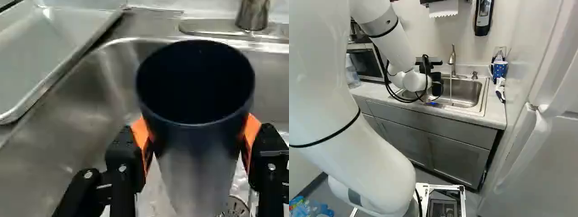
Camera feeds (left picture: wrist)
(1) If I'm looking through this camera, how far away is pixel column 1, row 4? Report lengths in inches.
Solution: I'd estimate 17.5 inches.
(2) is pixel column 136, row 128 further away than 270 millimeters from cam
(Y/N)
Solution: N
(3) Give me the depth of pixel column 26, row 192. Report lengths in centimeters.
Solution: Depth: 30.1 centimeters.
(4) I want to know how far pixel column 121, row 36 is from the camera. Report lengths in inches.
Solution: The camera is 15.0 inches from pixel column 121, row 36.
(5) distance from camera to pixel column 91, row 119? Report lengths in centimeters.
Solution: About 37.9 centimeters from the camera.
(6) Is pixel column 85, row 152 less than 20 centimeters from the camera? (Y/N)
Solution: N
